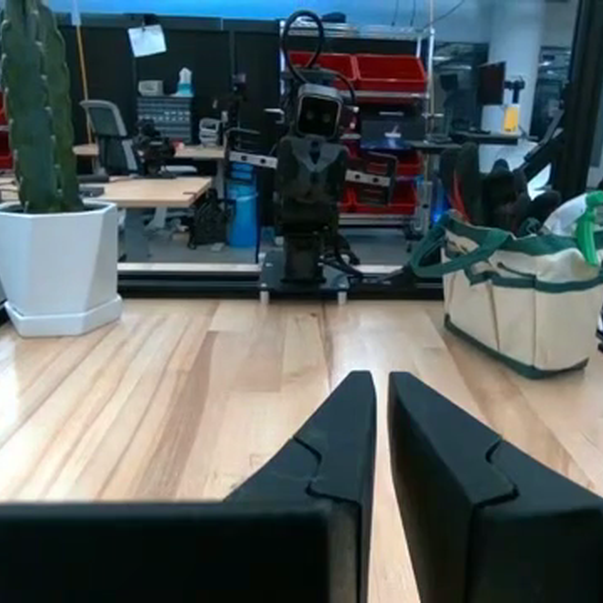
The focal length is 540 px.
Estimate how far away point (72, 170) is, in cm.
62.3
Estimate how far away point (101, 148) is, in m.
3.213
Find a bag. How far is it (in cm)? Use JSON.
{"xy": [525, 287], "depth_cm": 51.9}
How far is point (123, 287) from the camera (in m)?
0.758
